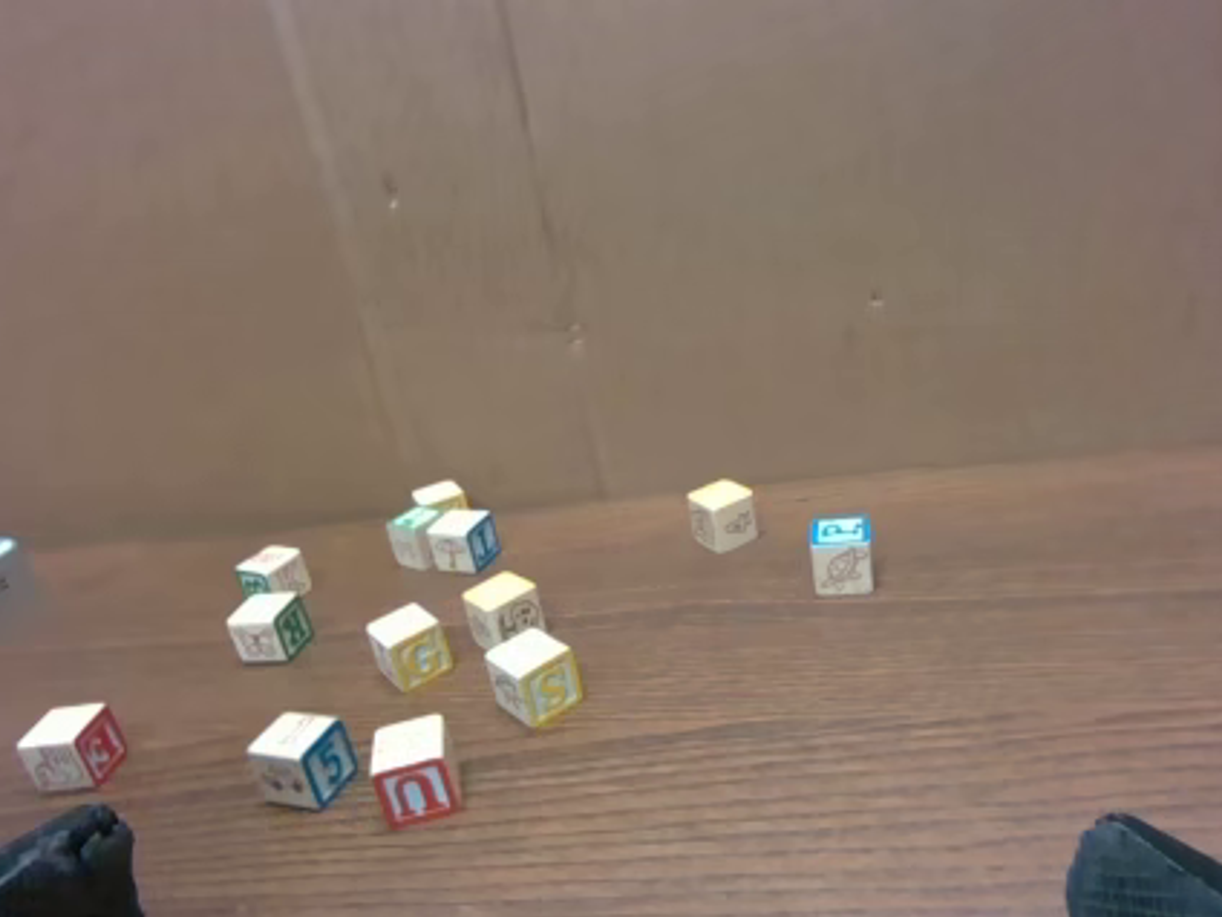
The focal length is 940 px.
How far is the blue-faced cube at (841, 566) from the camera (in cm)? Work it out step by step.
Real span ≈ 4.1 cm
Endpoints: (841, 517), (841, 595)
Span in pixels = 595 − 517 = 78 px
Depth = focal length × real span / span in pixels = 940 × 4.1 / 78 = 49.4 cm
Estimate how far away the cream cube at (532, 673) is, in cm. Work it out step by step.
Real span ≈ 4.1 cm
Endpoints: (520, 636), (549, 721)
Span in pixels = √((549 − 520)² + (721 − 636)²) = 90 px
Depth = focal length × real span / span in pixels = 940 × 4.1 / 90 = 42.8 cm
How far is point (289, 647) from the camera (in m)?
0.53
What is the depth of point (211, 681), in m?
0.53
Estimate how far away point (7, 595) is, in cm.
26.6
